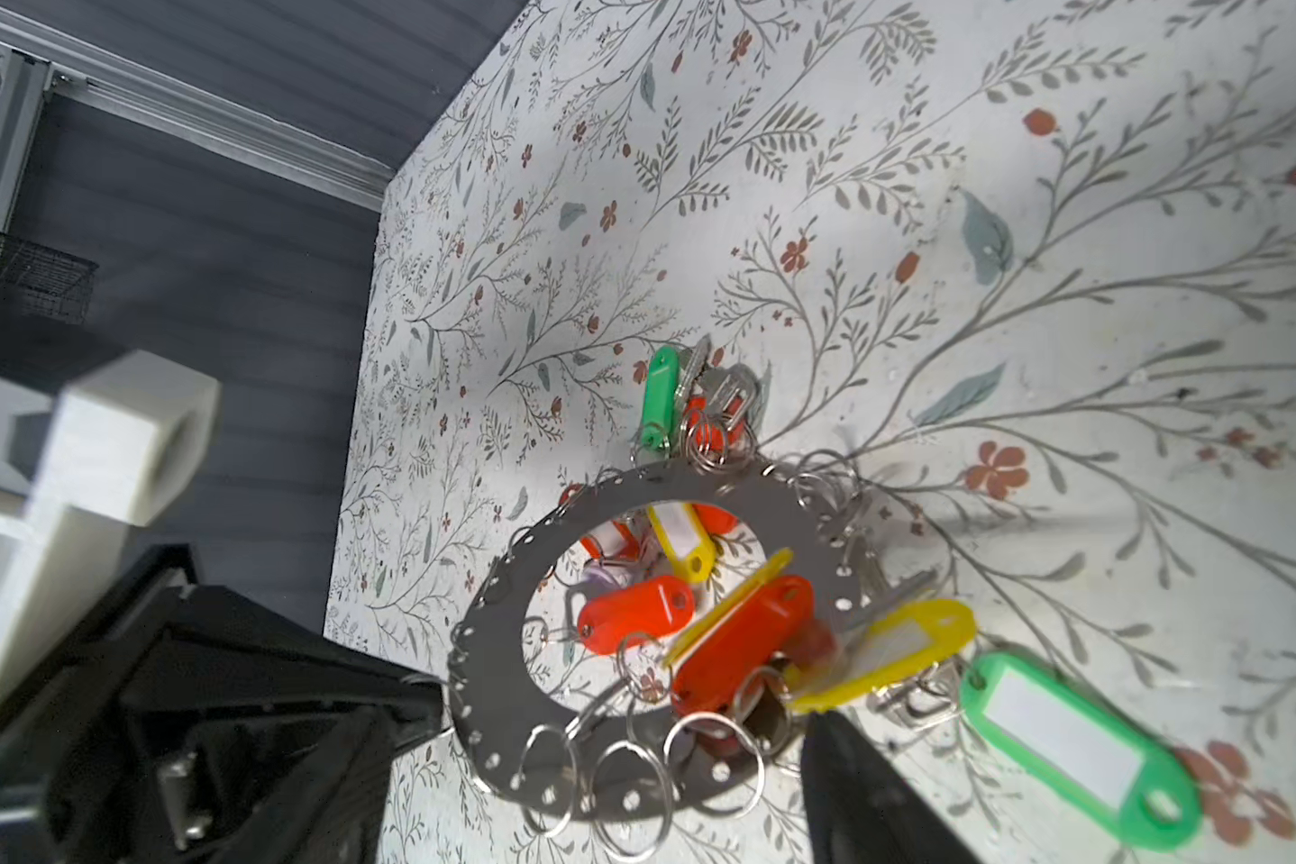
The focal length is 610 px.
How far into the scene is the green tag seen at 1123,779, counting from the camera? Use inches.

I'd estimate 5.5 in.

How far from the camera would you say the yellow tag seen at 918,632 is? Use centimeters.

The depth is 14.4 cm.

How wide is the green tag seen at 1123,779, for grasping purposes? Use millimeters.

I'd estimate 23 mm.

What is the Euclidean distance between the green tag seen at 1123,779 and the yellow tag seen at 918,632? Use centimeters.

Around 5.5 cm.

